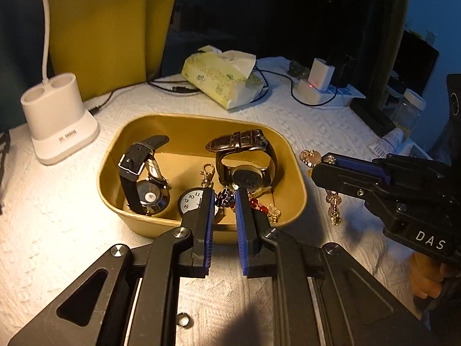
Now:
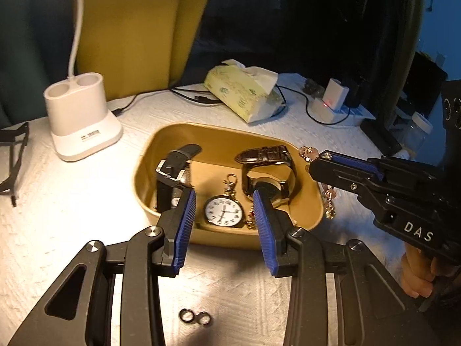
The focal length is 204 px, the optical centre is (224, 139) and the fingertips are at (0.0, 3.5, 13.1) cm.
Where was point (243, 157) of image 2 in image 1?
[214, 145]
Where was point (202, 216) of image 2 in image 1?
[176, 211]
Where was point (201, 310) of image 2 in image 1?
[180, 311]
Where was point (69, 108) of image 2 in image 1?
[45, 112]
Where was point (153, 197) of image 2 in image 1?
[123, 194]
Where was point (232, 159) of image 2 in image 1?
[204, 148]
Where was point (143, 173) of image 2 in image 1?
[112, 169]
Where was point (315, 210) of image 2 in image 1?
[298, 198]
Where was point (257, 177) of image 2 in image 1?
[236, 165]
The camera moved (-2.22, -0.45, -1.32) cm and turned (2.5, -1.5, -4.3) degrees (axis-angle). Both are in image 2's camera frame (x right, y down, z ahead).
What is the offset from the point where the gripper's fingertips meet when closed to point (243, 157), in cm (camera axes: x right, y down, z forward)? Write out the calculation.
Same point in image 1: (214, 145)
Lens distortion: small
Without the rotation = (214, 145) rotated by (-2.5, 1.5, 4.3) degrees = (219, 153)
Parallax in x = 219 − 243 = -24 px
Pixels from centre = 219 − 224 = -5 px
Depth = (focal length × move right − pixels from centre × move ahead) ÷ parallax = (204 × (-2.22) − (-5) × (-1.32)) ÷ (-24) = (-452.88 − 6.6) ÷ (-24) = -459.48 ÷ (-24) = 19.1 cm
Right of the camera = (x − centre x) × depth ÷ focal length = (243 − 224) × 19.1 ÷ 204 = 1.8 cm
Down from the camera = (y − centre y) × depth ÷ focal length = (157 − 139) × 19.1 ÷ 204 = 1.7 cm
Offset = (right, down, depth) − fingertips = (1.8, 1.7, 19.1) − (0.0, 3.5, 13.1) = (1.8, -1.8, 6.0) cm
Would the fingertips close on that exact spot? no
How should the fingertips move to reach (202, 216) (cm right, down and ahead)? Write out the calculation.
Same point in image 1: (176, 211)
Lens distortion: small
Without the rotation = (176, 211) rotated by (-2.5, 1.5, 4.3) degrees = (175, 217)
Parallax in x = 175 − 202 = -27 px
Pixels from centre = 175 − 224 = -49 px
Depth = (focal length × move right − pixels from centre × move ahead) ÷ parallax = (204 × (-2.22) − (-49) × (-1.32)) ÷ (-27) = (-452.88 − 64.68) ÷ (-27) = -517.56 ÷ (-27) = 19.2 cm
Right of the camera ≈ -2.2 cm
Down from the camera ≈ 7.7 cm
Offset = (right, down, depth) − fingertips = (-2.2, 7.7, 19.2) − (0.0, 3.5, 13.1) = (-2.2, 4.2, 6.1) cm
Would the fingertips close on that exact spot? no
